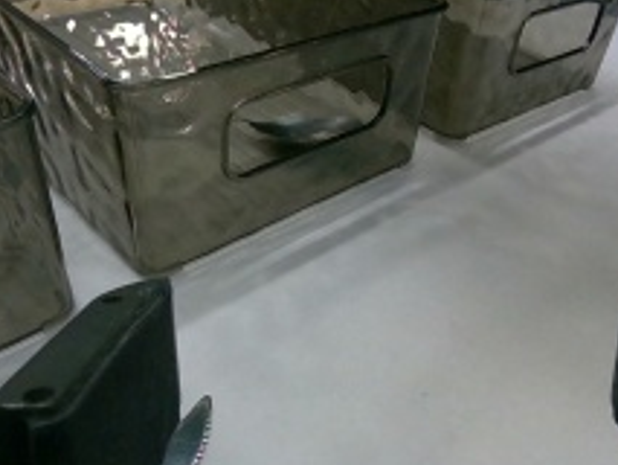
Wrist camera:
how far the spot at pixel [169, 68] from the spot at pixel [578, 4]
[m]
0.228 m.
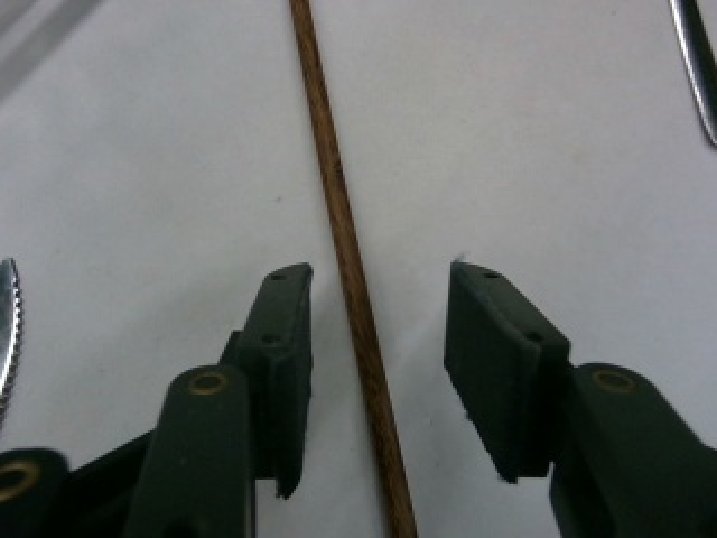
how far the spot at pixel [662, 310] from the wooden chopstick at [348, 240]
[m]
0.089 m.
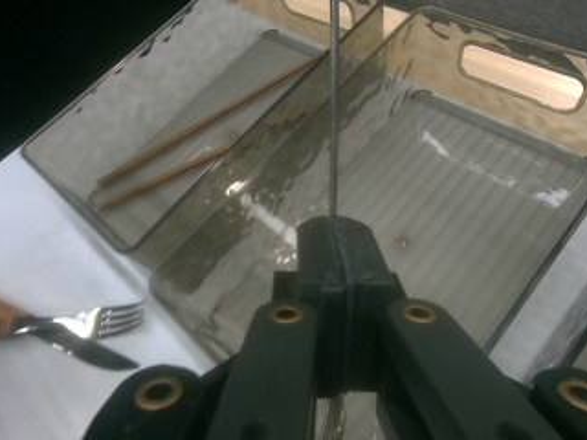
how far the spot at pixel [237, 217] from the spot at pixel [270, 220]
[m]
0.041 m.
